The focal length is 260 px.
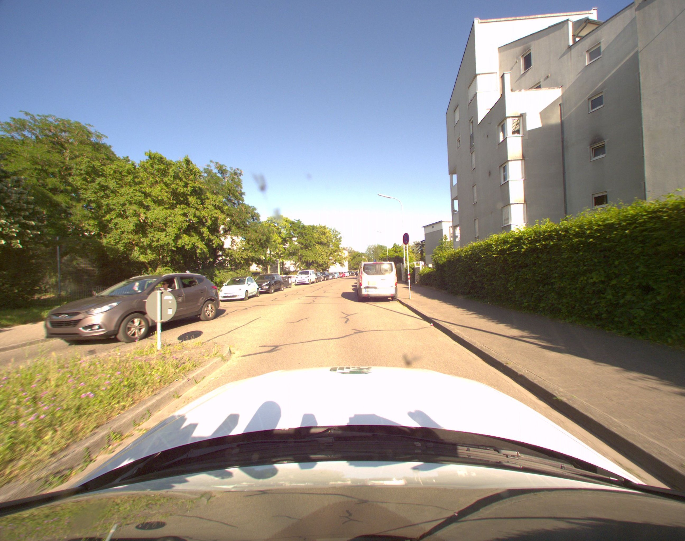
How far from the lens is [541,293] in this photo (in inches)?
268

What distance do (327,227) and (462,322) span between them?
72256mm

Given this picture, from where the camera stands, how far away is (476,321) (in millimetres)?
6661

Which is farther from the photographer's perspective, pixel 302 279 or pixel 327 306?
pixel 302 279

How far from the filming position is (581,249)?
5.64 meters

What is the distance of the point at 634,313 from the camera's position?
4700 mm

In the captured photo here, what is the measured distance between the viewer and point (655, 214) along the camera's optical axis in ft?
14.3

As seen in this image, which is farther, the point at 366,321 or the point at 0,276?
the point at 0,276

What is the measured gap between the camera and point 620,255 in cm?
491

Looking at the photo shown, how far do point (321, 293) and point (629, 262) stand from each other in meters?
15.3

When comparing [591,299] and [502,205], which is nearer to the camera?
[591,299]

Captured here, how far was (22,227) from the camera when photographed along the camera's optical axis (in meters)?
9.41

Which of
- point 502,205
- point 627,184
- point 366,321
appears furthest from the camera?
point 502,205

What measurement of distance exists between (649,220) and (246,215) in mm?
25601

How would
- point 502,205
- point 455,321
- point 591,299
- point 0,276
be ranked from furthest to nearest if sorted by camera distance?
point 502,205
point 0,276
point 455,321
point 591,299

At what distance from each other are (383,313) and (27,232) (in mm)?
13577

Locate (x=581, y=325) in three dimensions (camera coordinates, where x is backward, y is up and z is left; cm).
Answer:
(-553, -120, -506)

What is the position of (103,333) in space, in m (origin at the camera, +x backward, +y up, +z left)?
(-6.62, -1.65, 6.29)

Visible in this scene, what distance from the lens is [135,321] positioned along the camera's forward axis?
20.9ft

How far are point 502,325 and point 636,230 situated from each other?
2.90 metres

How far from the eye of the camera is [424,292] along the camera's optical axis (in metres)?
14.6

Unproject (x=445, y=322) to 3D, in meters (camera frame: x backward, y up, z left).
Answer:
(-6.74, -1.38, -2.58)

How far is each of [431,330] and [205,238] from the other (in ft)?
54.2
